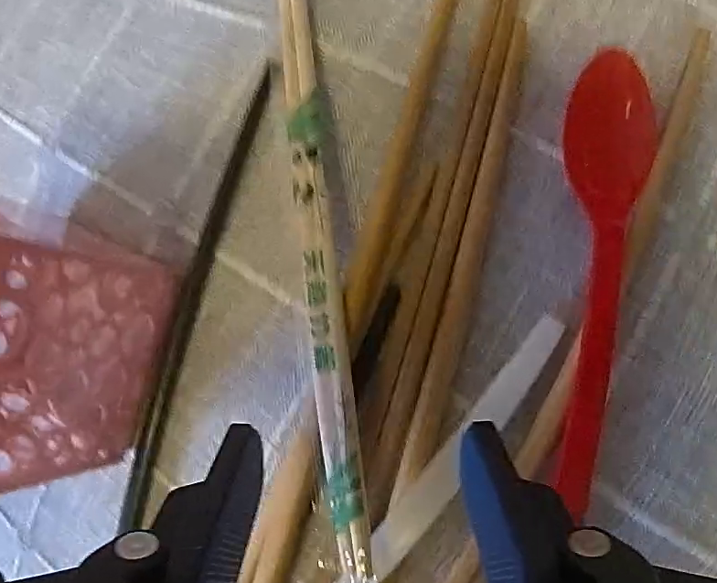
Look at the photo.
(1) quick q: the surface at (91, 7) farther from cam than the surface at (210, 288)?
Solution: Yes
(2) Looking at this photo, what's the depth of the surface at (594, 415)? Give it in inches. Tell me briefly.
Solution: The camera is 5.1 inches from the surface at (594, 415).
(3) Which lies at the greater depth: the surface at (594, 36) or the surface at (28, 350)? Tell me briefly.
Solution: The surface at (594, 36), it's more distant.
